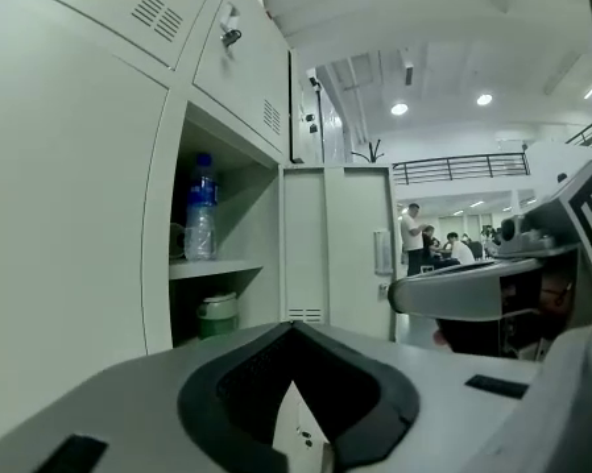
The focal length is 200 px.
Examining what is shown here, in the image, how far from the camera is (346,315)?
1.328ft

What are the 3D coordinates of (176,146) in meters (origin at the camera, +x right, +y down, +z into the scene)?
(-0.137, -0.101, 0.194)

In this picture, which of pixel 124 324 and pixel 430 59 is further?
pixel 430 59

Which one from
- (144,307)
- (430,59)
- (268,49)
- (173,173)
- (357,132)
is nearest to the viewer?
(144,307)

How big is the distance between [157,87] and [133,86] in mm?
30

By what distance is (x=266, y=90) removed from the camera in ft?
1.226

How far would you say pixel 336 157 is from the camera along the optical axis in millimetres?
911

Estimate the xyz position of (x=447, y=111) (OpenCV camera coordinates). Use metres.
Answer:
(4.062, -3.272, 3.966)

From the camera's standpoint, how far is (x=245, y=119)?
0.310 meters

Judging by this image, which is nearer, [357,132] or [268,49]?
[268,49]

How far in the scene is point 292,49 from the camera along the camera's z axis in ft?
1.635

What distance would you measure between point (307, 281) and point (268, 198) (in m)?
0.208

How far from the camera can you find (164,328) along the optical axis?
17.6cm

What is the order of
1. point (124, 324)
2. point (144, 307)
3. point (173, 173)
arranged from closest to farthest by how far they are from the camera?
1. point (124, 324)
2. point (144, 307)
3. point (173, 173)

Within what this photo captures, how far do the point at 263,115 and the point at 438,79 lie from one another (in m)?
5.431

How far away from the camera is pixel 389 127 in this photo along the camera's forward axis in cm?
510.6

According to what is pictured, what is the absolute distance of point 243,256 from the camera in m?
0.472

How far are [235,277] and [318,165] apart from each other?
1.087 feet

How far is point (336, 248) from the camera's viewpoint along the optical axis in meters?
0.407

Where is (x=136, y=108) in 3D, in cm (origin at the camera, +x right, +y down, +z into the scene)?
(-16.1, -12.7, 14.4)

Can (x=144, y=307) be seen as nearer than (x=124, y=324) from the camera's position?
No

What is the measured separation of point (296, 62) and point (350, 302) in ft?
2.307

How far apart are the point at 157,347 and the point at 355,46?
1.916 m
